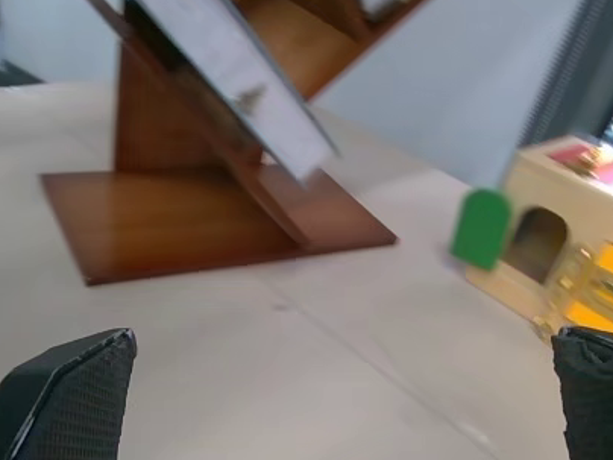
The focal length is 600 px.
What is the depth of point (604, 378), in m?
0.084
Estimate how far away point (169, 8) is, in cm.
32.6
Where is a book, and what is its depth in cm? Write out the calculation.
Location: (225, 49)
Opposite edges: (187, 59), (238, 12)
Apparent span = √((238 − 187)² + (59 − 12)²) = 69 px
Physical span ≈ 4.0 cm
Distance = focal length × physical span / apparent span = 600 × 4.0 / 69 = 34.8 cm
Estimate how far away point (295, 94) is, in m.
0.402
